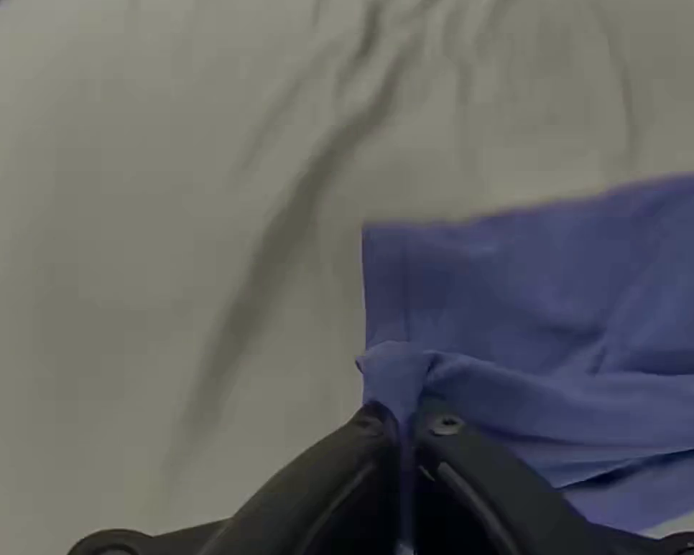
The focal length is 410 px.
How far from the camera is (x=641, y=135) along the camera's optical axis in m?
0.21

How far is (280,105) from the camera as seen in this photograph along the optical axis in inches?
10.40

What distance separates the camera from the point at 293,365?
7.87 inches

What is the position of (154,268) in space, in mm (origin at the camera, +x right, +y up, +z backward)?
(-117, 3, -234)

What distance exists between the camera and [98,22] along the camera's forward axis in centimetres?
38.7

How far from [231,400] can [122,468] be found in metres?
0.08

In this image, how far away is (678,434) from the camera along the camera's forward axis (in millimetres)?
126

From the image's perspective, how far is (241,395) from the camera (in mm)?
198

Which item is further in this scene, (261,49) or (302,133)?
(261,49)

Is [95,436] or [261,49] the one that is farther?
[261,49]

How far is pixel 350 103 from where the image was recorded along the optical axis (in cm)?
25.3

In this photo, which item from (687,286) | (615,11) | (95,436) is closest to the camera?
(687,286)

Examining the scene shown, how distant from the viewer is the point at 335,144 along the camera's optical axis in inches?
9.54

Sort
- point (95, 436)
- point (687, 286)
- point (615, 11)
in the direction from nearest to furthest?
point (687, 286), point (95, 436), point (615, 11)

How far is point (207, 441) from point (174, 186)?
160 millimetres

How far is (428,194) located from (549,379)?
0.12m

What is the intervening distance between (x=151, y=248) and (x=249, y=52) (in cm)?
17.7

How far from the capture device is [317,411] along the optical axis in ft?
0.62

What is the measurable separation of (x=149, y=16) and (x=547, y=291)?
468 mm

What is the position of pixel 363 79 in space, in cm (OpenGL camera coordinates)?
(0.9, 13.6, -26.0)

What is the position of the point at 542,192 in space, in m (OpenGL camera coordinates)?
(0.109, 0.046, -0.207)

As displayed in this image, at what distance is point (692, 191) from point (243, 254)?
26.1 cm
